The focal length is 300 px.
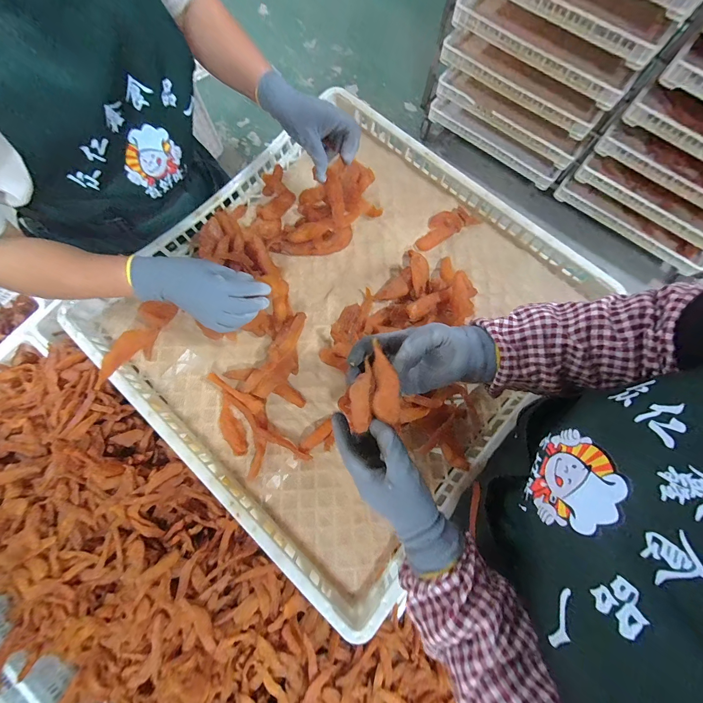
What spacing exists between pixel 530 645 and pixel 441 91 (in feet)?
5.22

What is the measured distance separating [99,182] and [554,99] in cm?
128.0

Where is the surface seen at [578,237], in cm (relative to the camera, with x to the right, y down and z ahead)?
(93.2, -46.8, 124.9)

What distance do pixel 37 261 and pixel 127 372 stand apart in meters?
0.19

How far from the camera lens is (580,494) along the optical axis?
0.24 m

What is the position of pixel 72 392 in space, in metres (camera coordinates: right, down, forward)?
(-0.769, 0.114, 0.840)

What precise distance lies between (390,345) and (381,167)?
43.1 centimetres

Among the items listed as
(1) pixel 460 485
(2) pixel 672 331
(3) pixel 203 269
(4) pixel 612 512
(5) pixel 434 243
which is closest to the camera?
(4) pixel 612 512

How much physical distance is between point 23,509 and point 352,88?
2.04 m

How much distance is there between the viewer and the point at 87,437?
0.82m

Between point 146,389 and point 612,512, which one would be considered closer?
point 612,512

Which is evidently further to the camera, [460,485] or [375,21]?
[375,21]

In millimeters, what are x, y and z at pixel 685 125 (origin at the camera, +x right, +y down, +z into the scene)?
(872, -589, 795)

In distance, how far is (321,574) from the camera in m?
0.42

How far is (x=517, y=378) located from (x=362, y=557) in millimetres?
325

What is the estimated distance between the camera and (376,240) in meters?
0.57

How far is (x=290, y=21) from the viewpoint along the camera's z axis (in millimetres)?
1372

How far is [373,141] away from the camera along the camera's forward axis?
611 millimetres

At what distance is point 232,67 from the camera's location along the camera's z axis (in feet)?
1.49

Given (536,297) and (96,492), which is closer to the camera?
(536,297)

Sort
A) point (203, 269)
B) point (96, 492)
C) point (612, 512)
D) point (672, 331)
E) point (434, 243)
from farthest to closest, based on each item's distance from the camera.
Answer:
point (96, 492), point (434, 243), point (203, 269), point (672, 331), point (612, 512)

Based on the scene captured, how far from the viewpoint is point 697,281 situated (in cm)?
109.5

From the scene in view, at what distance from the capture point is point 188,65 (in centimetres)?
41.0
